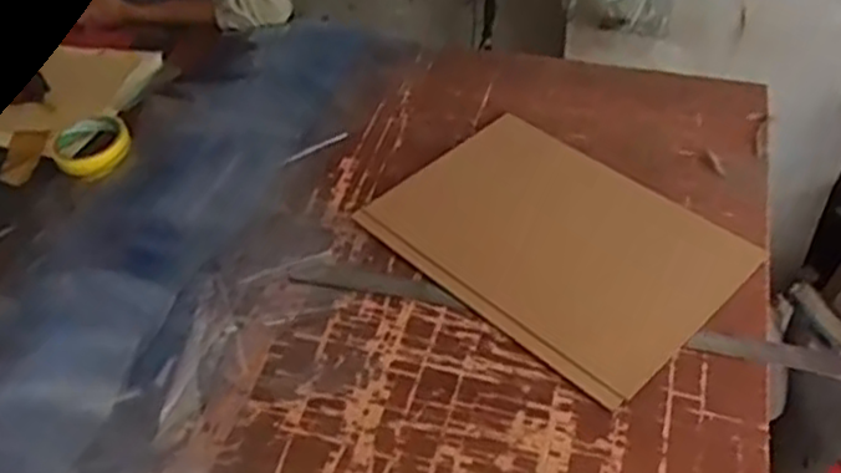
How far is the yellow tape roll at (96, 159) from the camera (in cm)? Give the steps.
Edges: (52, 147), (130, 147)
True size ≈ 9.7 cm
Size in the image = 130 − 52 = 78 px
Focal length ≈ 820 px
Distance from the camera = focal length × true size ÷ size in the image = 820 × 9.7 ÷ 78 = 102.0 cm
